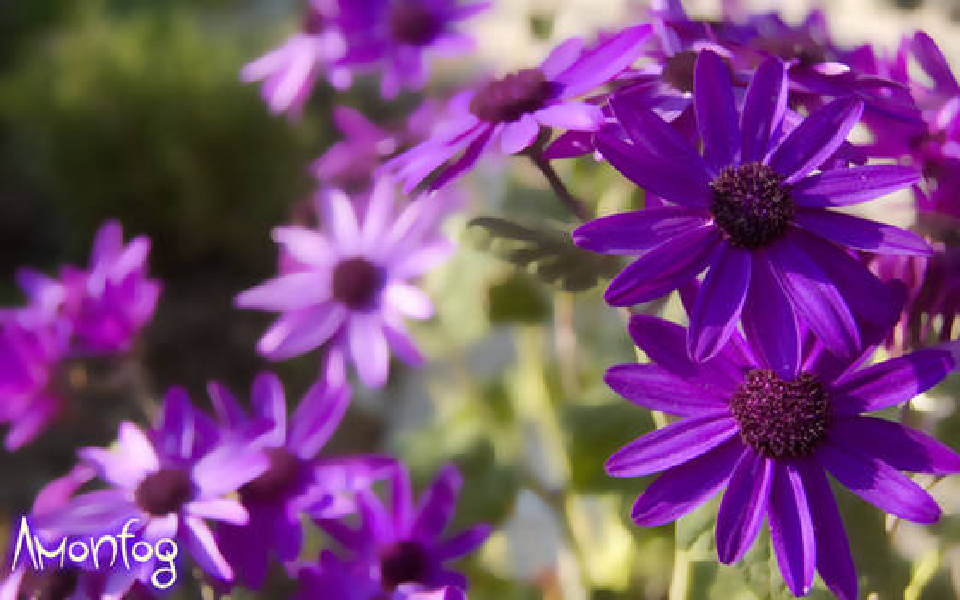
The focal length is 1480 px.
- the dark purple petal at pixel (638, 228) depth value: 189 mm.
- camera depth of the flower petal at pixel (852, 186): 192 mm.
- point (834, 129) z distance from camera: 193 mm.
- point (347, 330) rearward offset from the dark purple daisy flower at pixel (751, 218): 83 mm.
